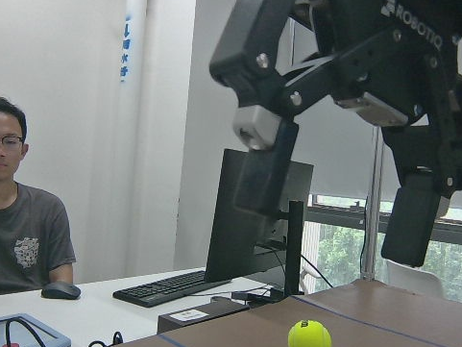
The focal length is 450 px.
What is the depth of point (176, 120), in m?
2.43
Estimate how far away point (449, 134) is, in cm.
21.3
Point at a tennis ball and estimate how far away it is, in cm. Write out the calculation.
Position in the image: (308, 335)
Edge pixels: (288, 342), (330, 342)
Span in the image = 330 - 288 = 42 px
True span ≈ 6.6 cm
Depth = focal length · true span / span in the image = 450 · 6.6 / 42 = 70.7 cm
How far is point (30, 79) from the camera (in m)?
2.37
